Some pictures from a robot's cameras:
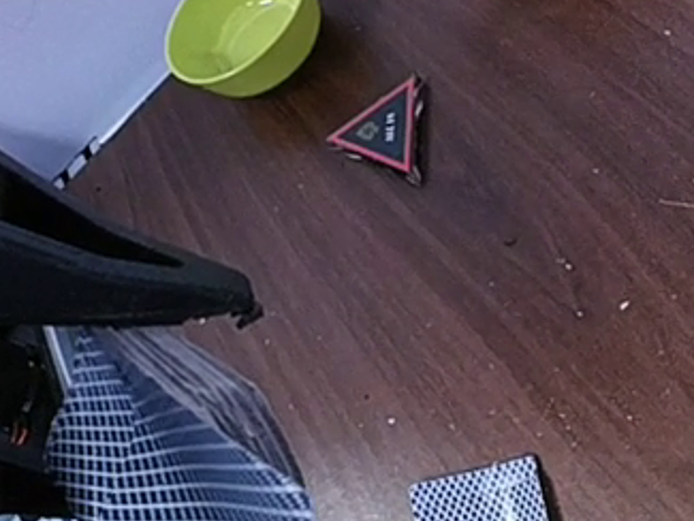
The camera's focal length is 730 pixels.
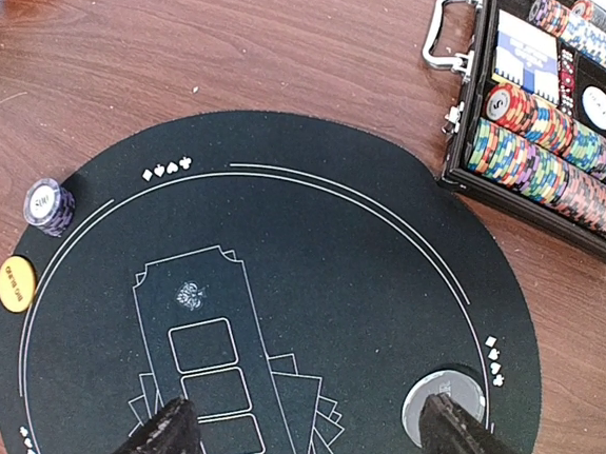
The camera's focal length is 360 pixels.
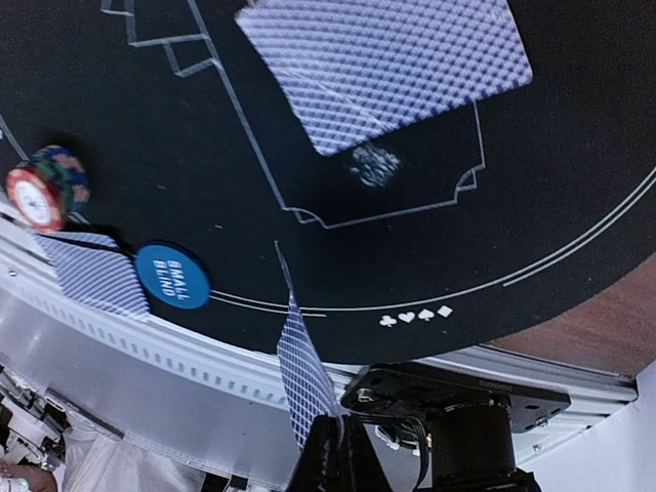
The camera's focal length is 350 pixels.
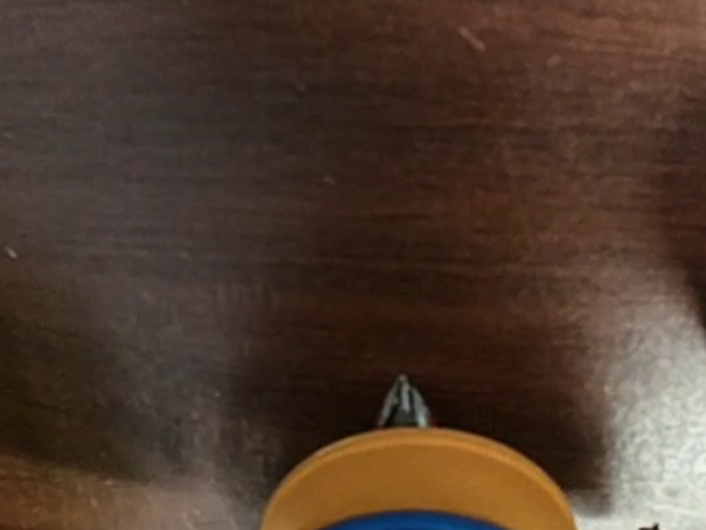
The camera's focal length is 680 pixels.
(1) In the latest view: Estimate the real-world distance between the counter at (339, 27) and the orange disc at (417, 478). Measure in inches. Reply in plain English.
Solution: It comes to 2.4 inches.
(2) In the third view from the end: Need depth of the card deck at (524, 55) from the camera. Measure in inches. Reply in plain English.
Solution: 9.7 inches or so.
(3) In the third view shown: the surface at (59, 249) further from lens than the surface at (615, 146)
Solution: yes
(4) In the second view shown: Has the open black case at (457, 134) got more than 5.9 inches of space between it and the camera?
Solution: yes
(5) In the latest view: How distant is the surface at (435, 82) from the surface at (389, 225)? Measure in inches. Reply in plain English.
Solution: Estimated: 0.8 inches.
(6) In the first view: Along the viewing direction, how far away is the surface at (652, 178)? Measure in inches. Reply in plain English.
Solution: 13.1 inches or so.
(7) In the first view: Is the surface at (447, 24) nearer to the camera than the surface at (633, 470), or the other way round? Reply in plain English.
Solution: The surface at (633, 470) is closer to the camera.
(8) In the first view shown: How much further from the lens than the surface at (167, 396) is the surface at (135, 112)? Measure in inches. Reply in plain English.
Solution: My estimate is 16.3 inches.
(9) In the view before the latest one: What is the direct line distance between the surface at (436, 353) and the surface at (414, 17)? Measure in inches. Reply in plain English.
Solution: Just about 7.2 inches.
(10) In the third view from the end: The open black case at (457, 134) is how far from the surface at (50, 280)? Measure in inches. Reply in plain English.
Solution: It's about 13.2 inches.
